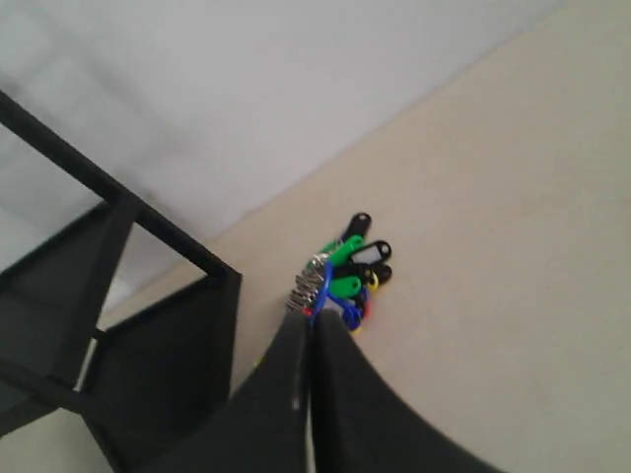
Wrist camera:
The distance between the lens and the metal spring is 48.8 cm.
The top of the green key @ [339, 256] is 2.4 cm above the table.
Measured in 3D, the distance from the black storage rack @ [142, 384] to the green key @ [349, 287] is 28.1 cm.
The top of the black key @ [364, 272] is 1.8 cm above the table.
